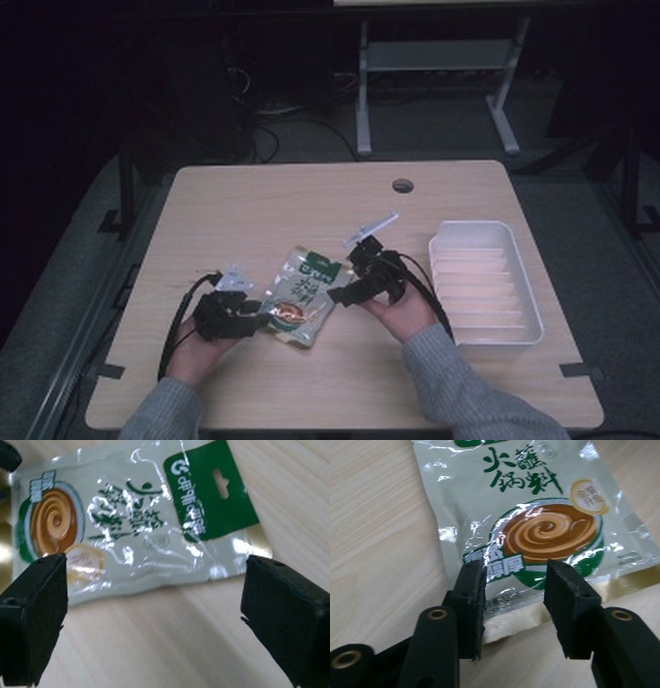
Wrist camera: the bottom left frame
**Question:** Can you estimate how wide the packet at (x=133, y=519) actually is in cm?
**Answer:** Maybe 17.4 cm.

